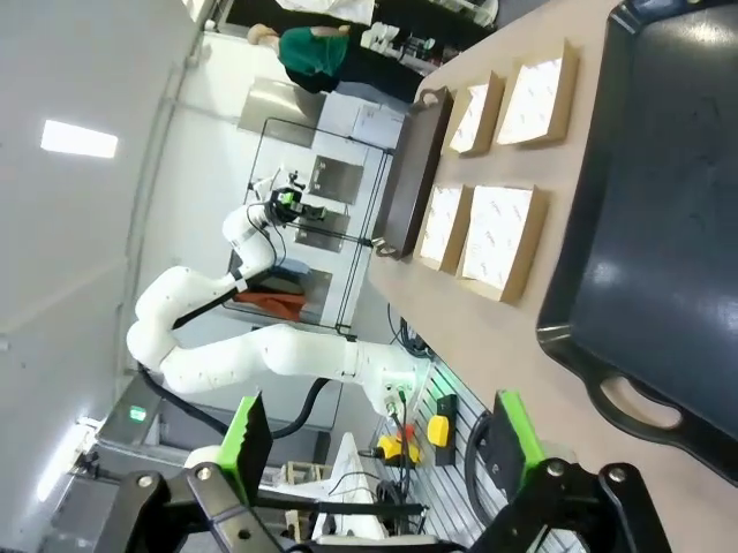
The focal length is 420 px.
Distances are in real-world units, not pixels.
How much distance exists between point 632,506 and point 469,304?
0.516m

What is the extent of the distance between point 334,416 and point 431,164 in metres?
4.131

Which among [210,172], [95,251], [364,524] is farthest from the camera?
[210,172]

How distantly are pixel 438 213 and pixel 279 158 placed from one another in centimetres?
374.6

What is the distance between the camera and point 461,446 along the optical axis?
30.00 inches

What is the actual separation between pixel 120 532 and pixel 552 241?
1.496ft

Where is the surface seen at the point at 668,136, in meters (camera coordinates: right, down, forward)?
(0.254, -0.130, 0.283)

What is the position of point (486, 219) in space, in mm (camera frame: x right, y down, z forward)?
(151, -90, 548)

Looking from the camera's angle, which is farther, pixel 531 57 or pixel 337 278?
pixel 337 278

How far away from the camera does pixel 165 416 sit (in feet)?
14.581

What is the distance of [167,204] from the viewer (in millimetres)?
3933

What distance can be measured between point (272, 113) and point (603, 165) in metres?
4.192

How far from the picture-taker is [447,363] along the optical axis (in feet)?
1.979

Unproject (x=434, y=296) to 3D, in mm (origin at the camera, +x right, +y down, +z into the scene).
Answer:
(101, 18, 708)

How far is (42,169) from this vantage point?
73.57 inches

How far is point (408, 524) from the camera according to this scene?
32.93 inches

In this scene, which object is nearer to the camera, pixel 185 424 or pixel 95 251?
pixel 95 251

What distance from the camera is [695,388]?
0.226 meters

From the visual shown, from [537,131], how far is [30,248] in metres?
2.736

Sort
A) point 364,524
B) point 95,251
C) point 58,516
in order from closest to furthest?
point 364,524 → point 58,516 → point 95,251

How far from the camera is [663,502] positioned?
0.731 ft

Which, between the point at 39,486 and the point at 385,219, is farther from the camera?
the point at 39,486

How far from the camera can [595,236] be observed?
362 mm
